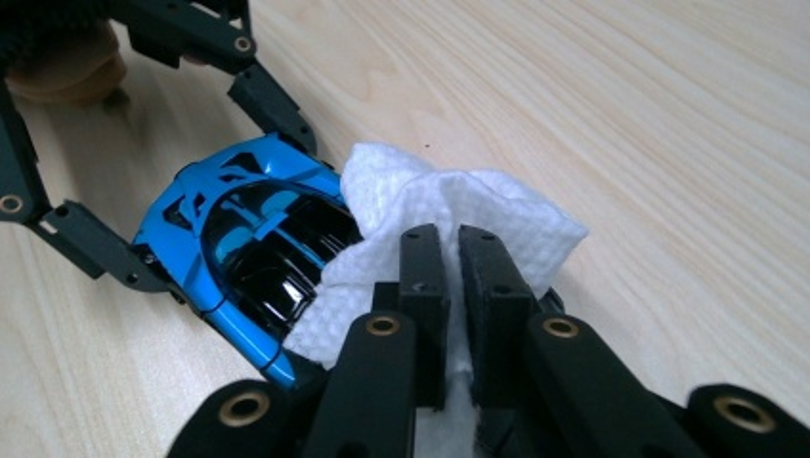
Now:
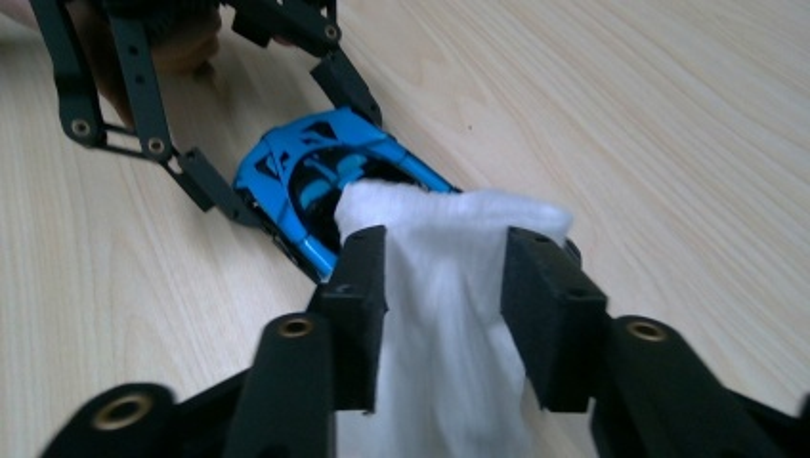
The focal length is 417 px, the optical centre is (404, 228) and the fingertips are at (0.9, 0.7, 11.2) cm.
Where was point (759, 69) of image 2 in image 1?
[747, 59]
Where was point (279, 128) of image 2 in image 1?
[197, 164]
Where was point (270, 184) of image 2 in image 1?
[178, 235]
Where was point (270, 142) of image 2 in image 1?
[183, 182]
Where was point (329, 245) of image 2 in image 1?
[247, 311]
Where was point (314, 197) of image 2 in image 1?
[232, 248]
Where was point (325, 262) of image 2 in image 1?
[243, 334]
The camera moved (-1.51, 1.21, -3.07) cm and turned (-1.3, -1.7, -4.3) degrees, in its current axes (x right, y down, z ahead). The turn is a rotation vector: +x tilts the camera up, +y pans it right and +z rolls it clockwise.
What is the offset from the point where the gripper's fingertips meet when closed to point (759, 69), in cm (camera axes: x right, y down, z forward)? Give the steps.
In image 1: (747, 59)
Lens distortion: small
Without the rotation = (747, 59) rotated by (1.3, 1.7, 4.3) degrees = (784, 71)
Disparity in x = 784 − 759 = 25 px
Pixels from centre = 784 − 404 = 380 px
Depth = (focal length × move right − pixels from centre × move ahead) ÷ disparity = (417 × (-1.51) − 380 × (-3.07)) ÷ 25 = (-629.67 − (-1166.6)) ÷ 25 = 536.93 ÷ 25 = 21.5 cm
Right of the camera ≈ 18.5 cm
Down from the camera ≈ -8.3 cm
Offset = (right, down, depth) − fingertips = (18.5, -8.3, 21.5) − (0.9, 0.7, 11.2) = (17.6, -9.0, 10.3) cm
Between the fingers? no
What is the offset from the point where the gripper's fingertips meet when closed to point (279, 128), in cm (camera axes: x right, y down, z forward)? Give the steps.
In image 1: (197, 164)
Lens distortion: small
Without the rotation = (197, 164) rotated by (1.3, 1.7, 4.3) degrees = (217, 140)
Disparity in x = 217 − 279 = -62 px
Pixels from centre = 217 − 404 = -187 px
Depth = (focal length × move right − pixels from centre × move ahead) ÷ disparity = (417 × (-1.51) − (-187) × (-3.07)) ÷ (-62) = (-629.67 − 574.09) ÷ (-62) = -1203.76 ÷ (-62) = 19.4 cm
Right of the camera = (x − centre x) × depth ÷ focal length = (279 − 404) × 19.4 ÷ 417 = -5.8 cm
Down from the camera = (y − centre y) × depth ÷ focal length = (128 − 228) × 19.4 ÷ 417 = -4.7 cm
Offset = (right, down, depth) − fingertips = (-5.8, -4.7, 19.4) − (0.9, 0.7, 11.2) = (-6.7, -5.4, 8.2) cm
Between the fingers? no
